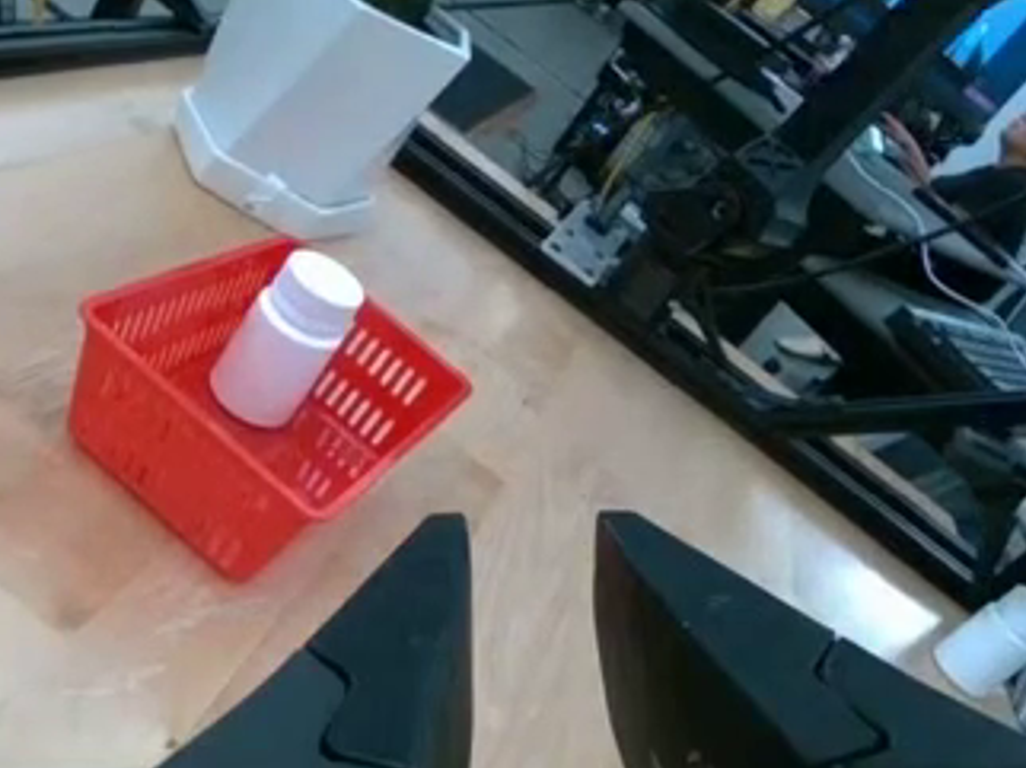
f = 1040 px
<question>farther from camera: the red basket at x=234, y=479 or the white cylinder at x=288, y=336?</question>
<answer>The white cylinder.</answer>
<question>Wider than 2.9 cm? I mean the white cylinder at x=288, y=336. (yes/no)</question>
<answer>Yes.</answer>
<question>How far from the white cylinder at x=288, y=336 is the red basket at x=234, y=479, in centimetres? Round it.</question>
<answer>8 cm.</answer>
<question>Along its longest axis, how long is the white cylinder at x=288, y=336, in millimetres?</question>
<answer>79 mm.</answer>
